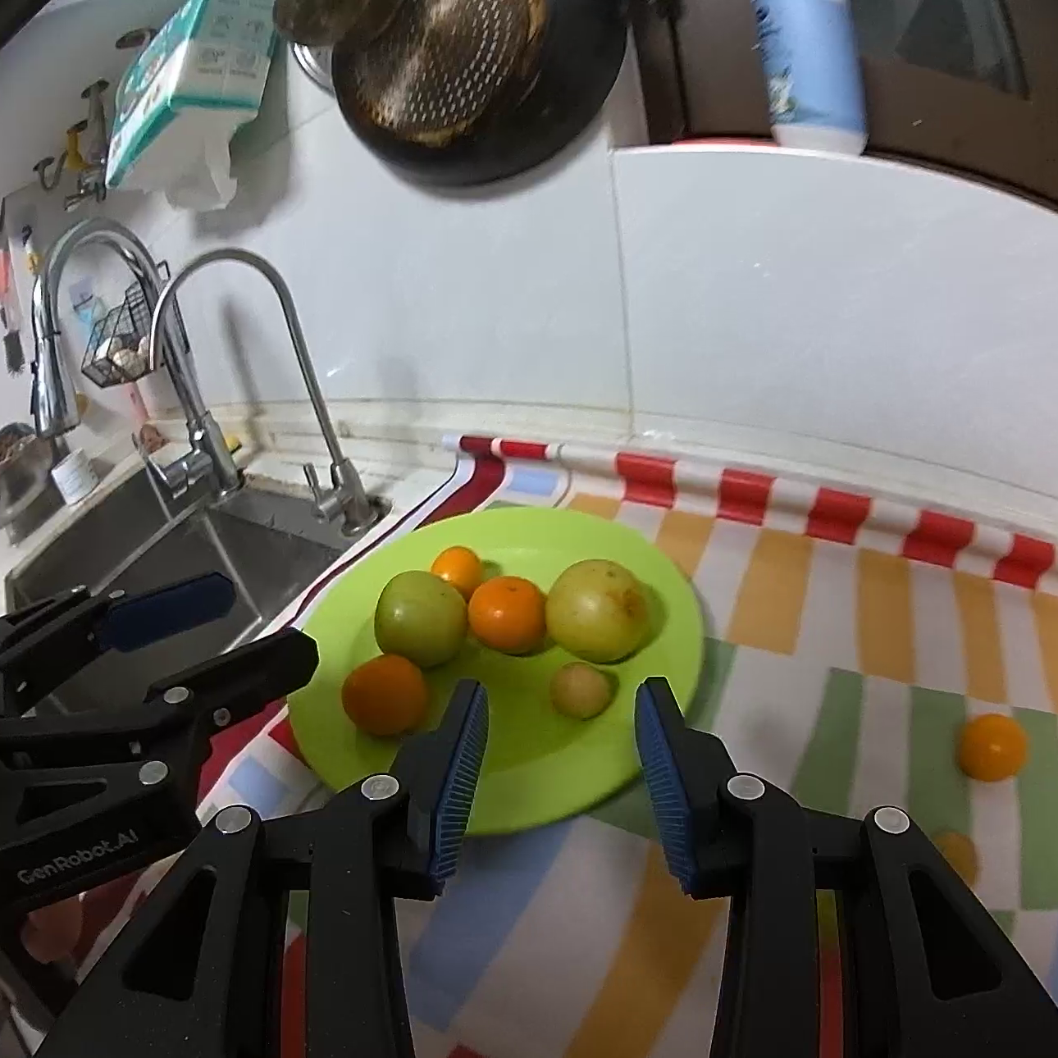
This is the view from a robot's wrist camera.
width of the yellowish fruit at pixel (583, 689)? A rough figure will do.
28 mm

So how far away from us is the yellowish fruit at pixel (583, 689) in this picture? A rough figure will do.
214 mm

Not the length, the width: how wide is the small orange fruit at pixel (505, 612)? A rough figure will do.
38 mm

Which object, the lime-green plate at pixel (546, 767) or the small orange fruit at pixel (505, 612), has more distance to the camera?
the small orange fruit

